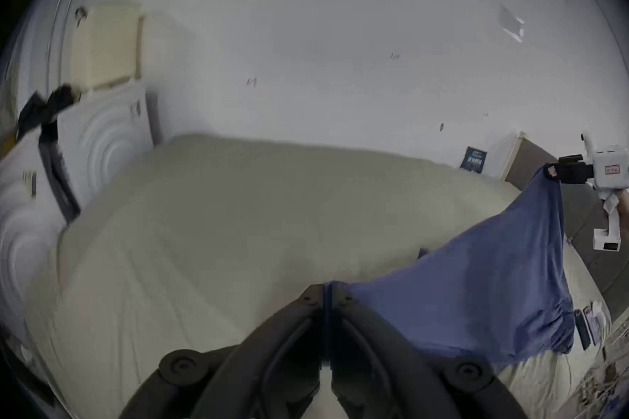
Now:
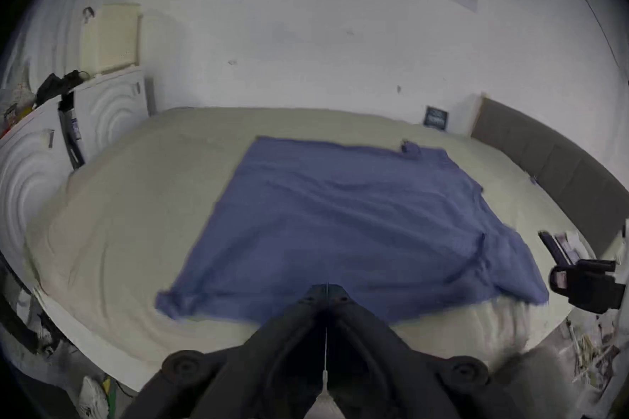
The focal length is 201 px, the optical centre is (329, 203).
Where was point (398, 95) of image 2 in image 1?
[438, 133]
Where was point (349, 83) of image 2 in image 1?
[389, 118]
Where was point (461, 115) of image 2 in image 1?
[499, 156]
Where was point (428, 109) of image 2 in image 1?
[469, 149]
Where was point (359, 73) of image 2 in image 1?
[401, 107]
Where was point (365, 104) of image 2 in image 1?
[404, 142]
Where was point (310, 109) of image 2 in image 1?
[345, 147]
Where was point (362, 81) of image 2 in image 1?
[403, 116]
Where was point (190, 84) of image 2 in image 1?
[199, 105]
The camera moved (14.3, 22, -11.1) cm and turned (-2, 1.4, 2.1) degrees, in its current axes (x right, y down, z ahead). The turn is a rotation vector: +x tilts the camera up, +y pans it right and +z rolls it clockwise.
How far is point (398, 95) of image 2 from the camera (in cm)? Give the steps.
In image 1: (438, 133)
Lens distortion: too large to triangulate
Estimated depth ≈ 105.0 cm
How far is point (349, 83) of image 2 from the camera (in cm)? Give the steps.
In image 1: (389, 118)
Lens distortion: too large to triangulate
Estimated depth ≈ 100.2 cm
